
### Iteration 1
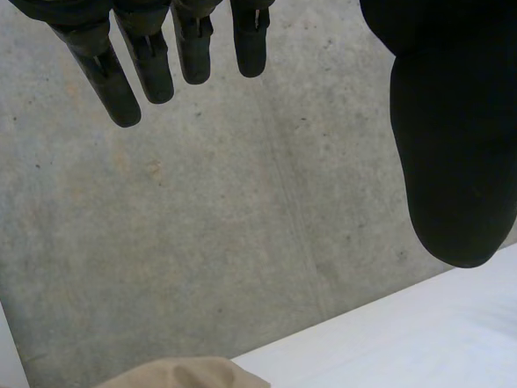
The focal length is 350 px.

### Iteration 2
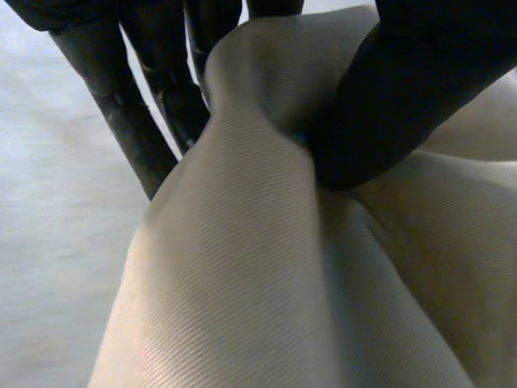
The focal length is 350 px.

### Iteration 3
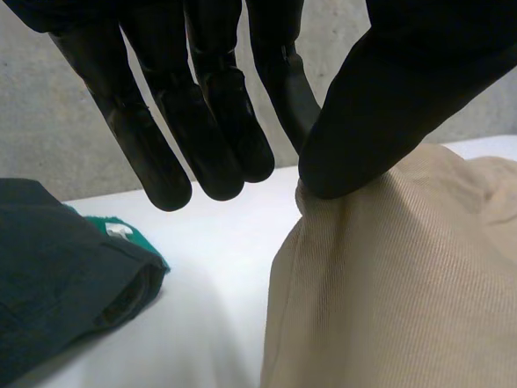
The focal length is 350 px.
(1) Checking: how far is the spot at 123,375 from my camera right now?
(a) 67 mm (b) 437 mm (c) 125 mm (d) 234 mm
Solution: d
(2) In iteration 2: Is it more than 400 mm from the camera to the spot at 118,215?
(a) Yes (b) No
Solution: a
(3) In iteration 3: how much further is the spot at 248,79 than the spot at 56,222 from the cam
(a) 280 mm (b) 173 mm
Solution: a
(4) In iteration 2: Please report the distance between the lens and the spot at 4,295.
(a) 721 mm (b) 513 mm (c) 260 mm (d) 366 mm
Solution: b
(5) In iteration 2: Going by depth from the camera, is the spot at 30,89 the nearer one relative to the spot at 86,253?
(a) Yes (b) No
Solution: b
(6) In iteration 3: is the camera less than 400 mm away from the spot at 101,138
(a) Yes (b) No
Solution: b
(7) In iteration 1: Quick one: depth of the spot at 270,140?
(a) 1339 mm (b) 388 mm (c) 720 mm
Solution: c
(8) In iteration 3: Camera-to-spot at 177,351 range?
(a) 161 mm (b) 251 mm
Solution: b
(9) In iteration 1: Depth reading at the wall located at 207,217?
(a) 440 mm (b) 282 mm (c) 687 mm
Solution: c
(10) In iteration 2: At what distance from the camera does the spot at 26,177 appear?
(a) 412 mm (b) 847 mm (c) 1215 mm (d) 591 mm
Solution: d
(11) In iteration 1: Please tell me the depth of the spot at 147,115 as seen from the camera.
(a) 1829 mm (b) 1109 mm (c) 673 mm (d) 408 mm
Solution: c
